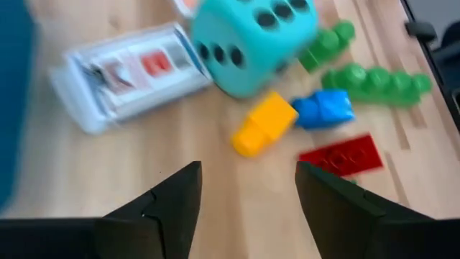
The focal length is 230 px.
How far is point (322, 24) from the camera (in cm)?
30.3
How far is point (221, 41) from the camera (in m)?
0.180
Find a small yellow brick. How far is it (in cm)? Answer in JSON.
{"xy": [264, 124], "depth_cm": 19.4}
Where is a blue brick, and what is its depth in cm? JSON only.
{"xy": [321, 108], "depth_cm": 21.7}
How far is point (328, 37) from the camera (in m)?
0.241
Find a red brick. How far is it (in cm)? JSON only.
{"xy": [342, 155], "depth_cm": 20.9}
